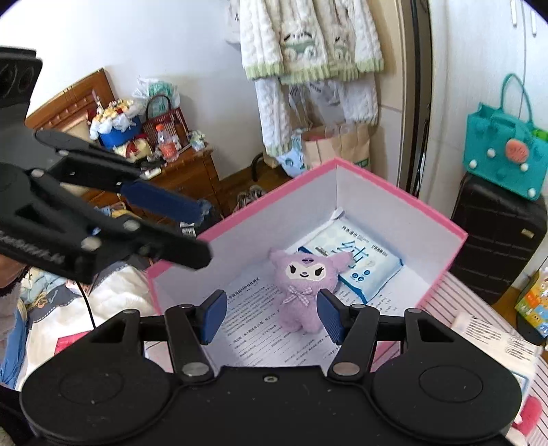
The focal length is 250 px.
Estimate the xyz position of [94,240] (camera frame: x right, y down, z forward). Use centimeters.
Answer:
(-7.2, 0.1, 8.8)

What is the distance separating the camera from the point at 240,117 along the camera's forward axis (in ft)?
4.640

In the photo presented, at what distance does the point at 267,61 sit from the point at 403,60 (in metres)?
0.598

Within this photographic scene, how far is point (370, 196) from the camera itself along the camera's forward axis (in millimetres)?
318

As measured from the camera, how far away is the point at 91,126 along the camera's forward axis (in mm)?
847

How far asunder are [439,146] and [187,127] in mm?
1259

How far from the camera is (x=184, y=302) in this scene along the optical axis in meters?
0.311

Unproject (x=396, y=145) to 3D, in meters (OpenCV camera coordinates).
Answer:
(0.625, -0.459, 1.100)

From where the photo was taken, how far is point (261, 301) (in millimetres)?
330

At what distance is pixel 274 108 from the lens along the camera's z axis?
2.876 ft

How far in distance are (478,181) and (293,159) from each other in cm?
89.8

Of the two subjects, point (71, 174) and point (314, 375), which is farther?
point (71, 174)

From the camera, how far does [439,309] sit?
26.9cm

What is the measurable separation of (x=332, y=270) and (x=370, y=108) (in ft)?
3.412

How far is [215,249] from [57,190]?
0.218m

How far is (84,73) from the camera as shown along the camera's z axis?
79.2 cm

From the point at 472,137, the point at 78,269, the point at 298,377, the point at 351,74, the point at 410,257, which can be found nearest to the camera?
the point at 298,377

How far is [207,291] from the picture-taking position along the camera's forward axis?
1.084ft

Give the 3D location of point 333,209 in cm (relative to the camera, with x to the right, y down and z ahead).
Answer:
(10.0, -4.6, 39.6)

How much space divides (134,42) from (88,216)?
1.344 meters

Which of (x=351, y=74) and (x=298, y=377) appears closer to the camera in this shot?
(x=298, y=377)

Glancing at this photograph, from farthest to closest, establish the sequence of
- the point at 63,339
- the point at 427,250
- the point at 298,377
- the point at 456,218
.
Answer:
the point at 456,218 > the point at 63,339 > the point at 427,250 > the point at 298,377
